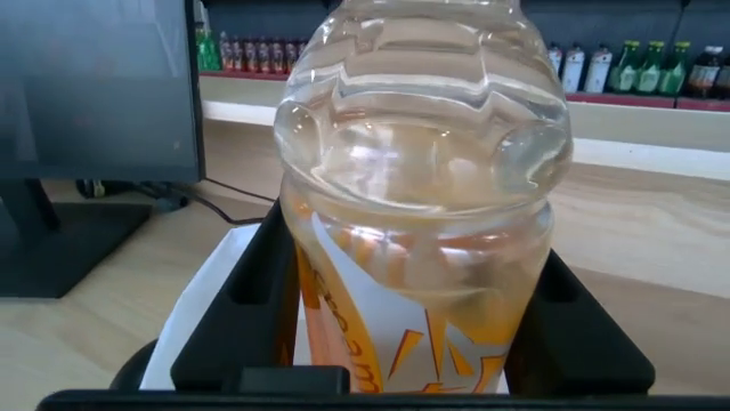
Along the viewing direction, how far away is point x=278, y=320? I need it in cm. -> It's about 7.8 centimeters away.
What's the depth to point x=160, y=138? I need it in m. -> I'd estimate 0.373 meters.
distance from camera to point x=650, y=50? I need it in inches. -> 53.6 inches or so.
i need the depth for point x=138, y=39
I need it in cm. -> It's roughly 35.3 centimeters from the lens.
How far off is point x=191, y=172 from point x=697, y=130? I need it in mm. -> ~454 millimeters
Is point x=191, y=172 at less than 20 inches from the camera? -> Yes
